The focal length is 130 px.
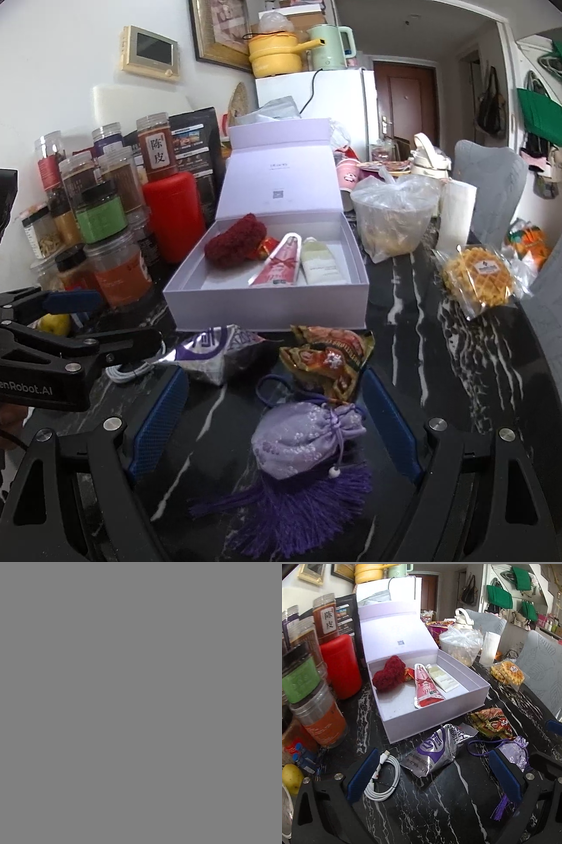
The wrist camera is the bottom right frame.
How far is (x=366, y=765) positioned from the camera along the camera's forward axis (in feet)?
0.28

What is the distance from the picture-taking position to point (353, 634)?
1.080 ft

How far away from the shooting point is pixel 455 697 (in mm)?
220

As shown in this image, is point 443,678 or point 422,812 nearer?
point 422,812

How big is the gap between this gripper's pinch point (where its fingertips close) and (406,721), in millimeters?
83

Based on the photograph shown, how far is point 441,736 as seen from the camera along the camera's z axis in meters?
0.19

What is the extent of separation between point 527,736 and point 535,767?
0.613 feet

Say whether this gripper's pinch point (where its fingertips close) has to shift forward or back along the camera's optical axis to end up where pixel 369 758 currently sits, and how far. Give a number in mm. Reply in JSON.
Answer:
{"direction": "back", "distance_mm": 38}

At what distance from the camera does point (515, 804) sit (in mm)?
121

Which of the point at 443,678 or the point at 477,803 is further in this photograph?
the point at 443,678

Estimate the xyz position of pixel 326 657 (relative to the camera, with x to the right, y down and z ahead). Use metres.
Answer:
(-0.208, -0.102, 0.216)

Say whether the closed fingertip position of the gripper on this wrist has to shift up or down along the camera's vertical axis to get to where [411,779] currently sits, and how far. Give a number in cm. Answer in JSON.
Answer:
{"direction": "down", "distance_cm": 7.2}

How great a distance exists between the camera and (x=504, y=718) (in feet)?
0.64

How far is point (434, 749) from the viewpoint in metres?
0.17

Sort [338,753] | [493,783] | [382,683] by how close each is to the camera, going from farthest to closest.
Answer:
[382,683] > [338,753] > [493,783]

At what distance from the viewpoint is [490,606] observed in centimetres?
137.3

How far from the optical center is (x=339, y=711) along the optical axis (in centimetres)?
21.7

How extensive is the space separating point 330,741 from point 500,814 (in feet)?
1.00

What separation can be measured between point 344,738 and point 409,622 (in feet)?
1.36

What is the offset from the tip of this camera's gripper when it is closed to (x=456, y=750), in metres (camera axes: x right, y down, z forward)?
(0.040, 0.029, 0.057)

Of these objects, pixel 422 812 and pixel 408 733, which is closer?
pixel 422 812

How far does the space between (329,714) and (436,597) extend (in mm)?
4087

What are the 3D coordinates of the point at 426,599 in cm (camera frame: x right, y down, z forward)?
(5.5, -299.6, 289.7)

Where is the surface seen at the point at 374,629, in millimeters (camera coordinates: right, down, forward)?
(-161, -246, 370)

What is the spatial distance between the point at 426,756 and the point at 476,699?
16.2 cm

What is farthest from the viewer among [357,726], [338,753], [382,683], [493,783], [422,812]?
[382,683]

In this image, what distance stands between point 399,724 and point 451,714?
0.10m
